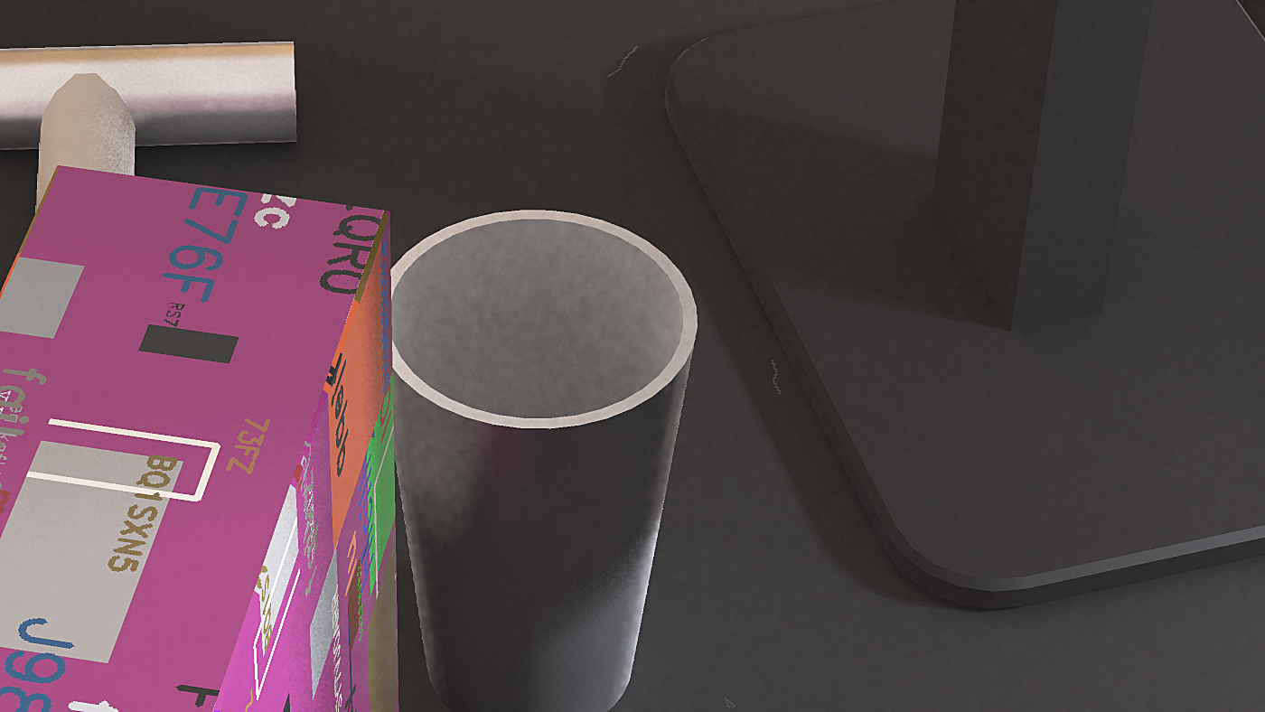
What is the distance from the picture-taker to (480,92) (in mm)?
992

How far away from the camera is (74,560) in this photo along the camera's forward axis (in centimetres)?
53.1

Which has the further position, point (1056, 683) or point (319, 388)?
point (1056, 683)

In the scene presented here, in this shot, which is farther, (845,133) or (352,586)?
(845,133)

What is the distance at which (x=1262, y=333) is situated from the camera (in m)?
0.915

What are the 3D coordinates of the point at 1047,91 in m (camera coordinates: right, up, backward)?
(0.099, 0.063, -0.860)

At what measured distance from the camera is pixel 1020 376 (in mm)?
901

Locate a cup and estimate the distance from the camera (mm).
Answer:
(535,492), 756 mm

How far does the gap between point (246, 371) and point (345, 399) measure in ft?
0.068

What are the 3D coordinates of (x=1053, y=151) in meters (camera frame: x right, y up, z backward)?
(0.102, 0.050, -0.874)

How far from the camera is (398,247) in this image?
37.16 inches

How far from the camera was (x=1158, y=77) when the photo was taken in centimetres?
99.0

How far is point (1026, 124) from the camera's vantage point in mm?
876

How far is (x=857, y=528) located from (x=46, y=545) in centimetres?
37.0

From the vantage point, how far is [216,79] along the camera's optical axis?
3.129 ft

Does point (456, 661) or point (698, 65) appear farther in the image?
point (698, 65)

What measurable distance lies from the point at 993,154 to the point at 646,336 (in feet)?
0.484

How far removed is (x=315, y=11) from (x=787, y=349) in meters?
0.190
